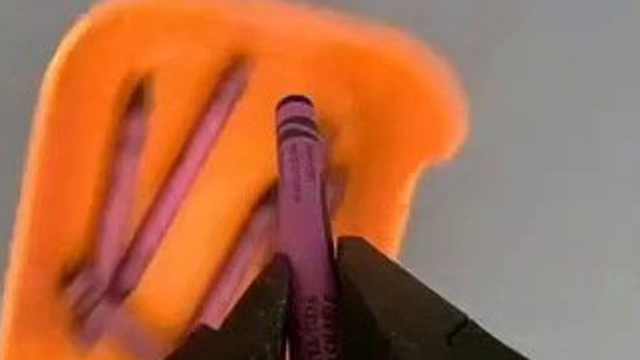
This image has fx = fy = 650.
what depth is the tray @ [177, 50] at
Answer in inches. 7.7
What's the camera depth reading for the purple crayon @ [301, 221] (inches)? 4.1
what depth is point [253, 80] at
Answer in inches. 8.1
